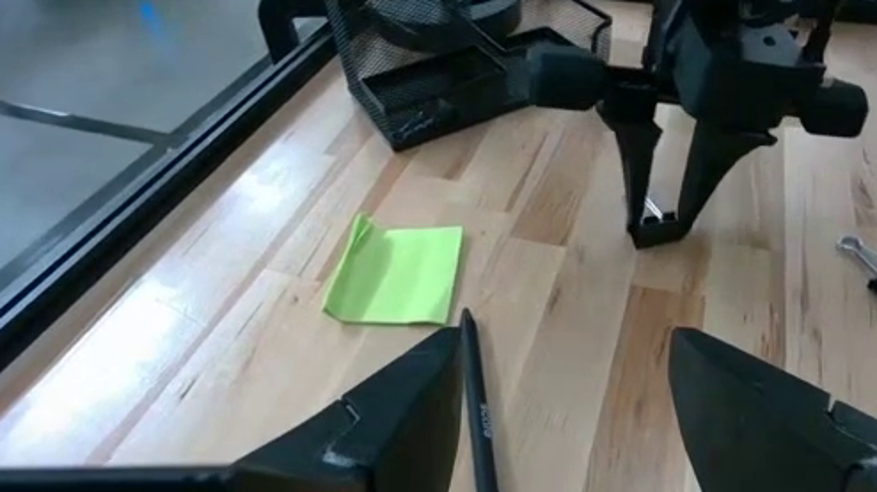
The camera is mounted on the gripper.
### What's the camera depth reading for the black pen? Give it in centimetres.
The distance between the lens and the black pen is 28 cm.

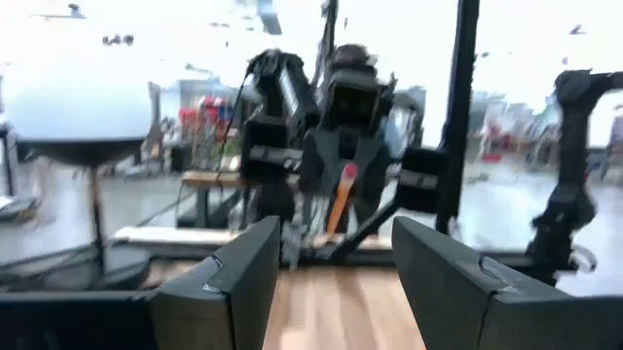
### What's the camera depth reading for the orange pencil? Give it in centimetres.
The distance between the lens and the orange pencil is 27 cm.

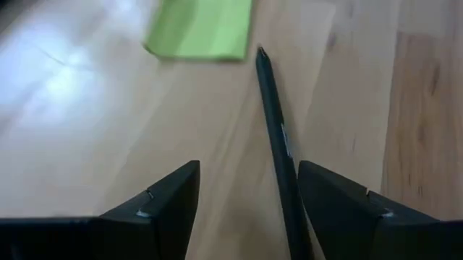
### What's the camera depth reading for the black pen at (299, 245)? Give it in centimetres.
The distance between the lens and the black pen is 11 cm.

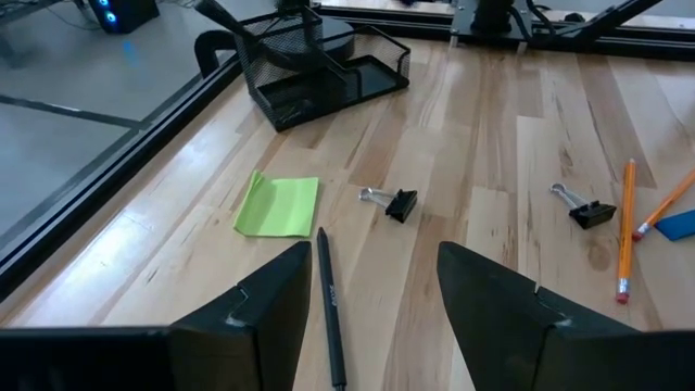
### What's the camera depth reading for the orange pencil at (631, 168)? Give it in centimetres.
The distance between the lens and the orange pencil at (631, 168) is 37 cm.

